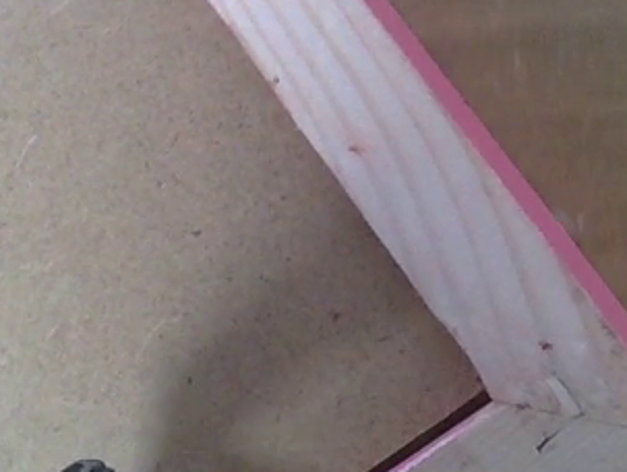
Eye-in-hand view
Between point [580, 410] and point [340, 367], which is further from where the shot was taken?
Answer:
point [340, 367]
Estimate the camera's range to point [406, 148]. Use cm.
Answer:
9.1
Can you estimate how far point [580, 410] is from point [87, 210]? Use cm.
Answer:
7.5
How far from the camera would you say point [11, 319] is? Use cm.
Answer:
12.8
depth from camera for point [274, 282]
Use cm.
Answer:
11.1
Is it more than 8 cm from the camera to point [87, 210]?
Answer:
Yep
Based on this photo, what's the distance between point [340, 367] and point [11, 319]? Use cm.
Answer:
5.5
